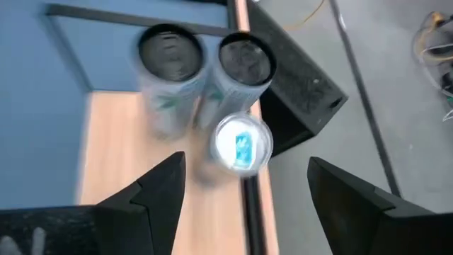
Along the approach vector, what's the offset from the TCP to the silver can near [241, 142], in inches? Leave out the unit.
3.1
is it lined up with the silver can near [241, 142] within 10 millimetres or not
no
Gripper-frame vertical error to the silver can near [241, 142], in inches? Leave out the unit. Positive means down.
0.9
